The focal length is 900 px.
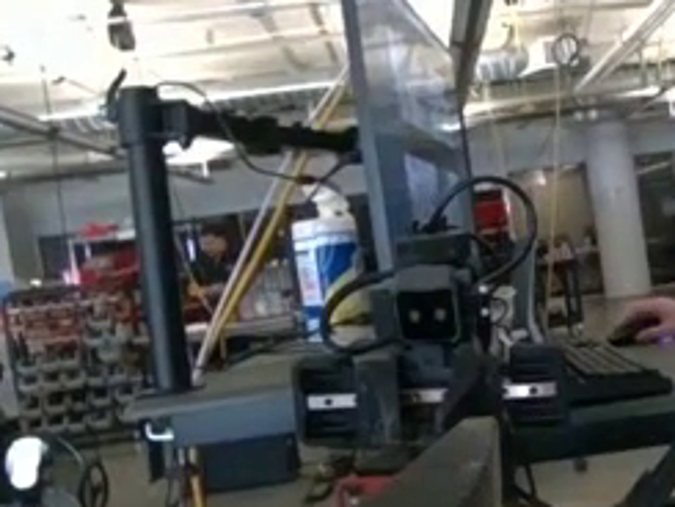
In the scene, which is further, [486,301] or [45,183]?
[45,183]

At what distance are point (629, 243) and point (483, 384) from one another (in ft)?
12.12

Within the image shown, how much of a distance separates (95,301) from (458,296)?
11.497 feet

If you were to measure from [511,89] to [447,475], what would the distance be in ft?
15.00

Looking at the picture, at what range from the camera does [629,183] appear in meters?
4.13

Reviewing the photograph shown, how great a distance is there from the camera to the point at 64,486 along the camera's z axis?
3450mm

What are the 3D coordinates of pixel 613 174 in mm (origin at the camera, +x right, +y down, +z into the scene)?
(1312, -382, 4130)

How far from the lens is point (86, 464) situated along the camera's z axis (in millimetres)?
3556

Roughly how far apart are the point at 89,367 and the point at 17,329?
1.107 feet

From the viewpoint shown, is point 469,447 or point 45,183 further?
point 45,183

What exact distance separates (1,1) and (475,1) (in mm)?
2038

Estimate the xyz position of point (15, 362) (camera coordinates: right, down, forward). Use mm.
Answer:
(-1226, 437, 3859)

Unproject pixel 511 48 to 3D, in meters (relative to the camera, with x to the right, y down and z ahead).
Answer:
(0.884, -1.041, 4.501)

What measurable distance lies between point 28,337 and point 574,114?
258.9 cm

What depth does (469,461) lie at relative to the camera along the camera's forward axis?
0.295 ft

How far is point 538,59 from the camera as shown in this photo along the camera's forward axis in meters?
4.47

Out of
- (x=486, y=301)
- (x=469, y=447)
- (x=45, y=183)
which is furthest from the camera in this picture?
(x=45, y=183)

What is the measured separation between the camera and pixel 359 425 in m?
0.57

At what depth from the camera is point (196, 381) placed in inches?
45.34

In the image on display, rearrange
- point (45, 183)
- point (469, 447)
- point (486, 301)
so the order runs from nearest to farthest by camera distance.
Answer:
point (469, 447) → point (486, 301) → point (45, 183)

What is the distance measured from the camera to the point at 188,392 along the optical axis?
3.556 feet

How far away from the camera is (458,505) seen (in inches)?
3.11
